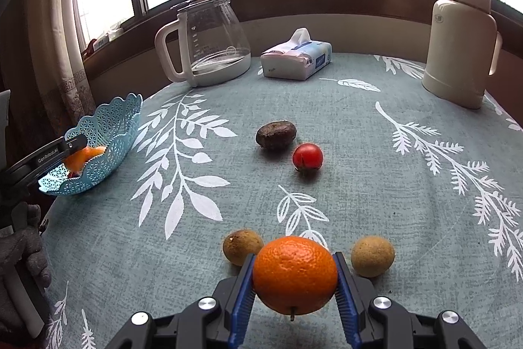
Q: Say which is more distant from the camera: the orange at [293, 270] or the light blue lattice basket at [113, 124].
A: light blue lattice basket
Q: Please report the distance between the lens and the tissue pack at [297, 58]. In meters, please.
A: 0.340
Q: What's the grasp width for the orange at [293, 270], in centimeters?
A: 3.7
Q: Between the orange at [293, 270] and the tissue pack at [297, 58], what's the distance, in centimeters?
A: 36.5
